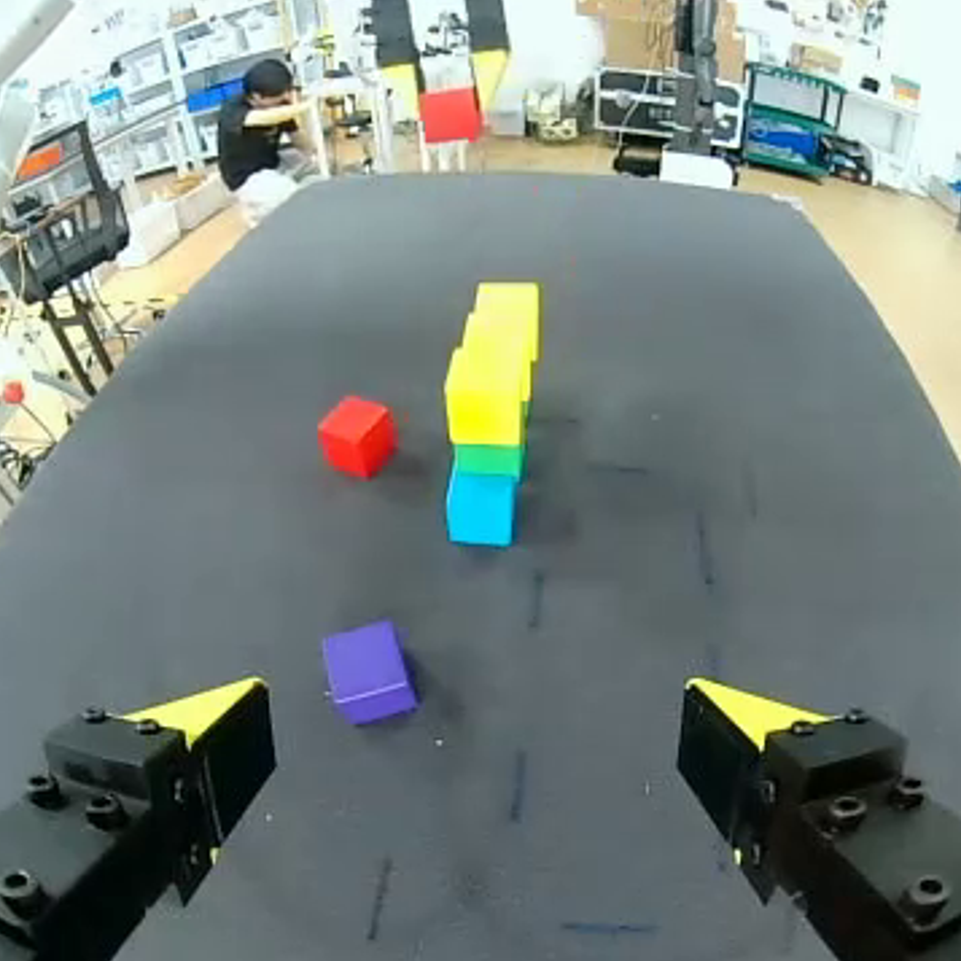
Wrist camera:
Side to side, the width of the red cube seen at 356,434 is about 0.04 m.
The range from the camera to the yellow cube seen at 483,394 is 0.23 m.
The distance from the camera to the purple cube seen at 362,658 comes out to 0.21 m.
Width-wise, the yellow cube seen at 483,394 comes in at 0.03 m.
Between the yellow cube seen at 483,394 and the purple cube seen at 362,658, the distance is 0.12 m.
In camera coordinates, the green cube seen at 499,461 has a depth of 0.26 m.
